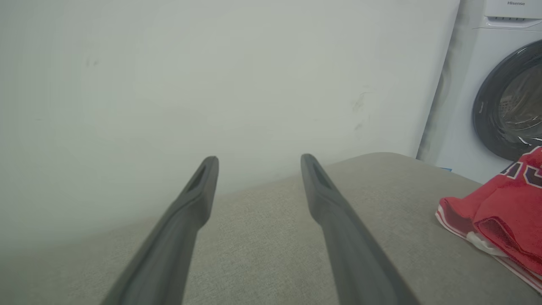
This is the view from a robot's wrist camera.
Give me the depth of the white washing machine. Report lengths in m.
0.818
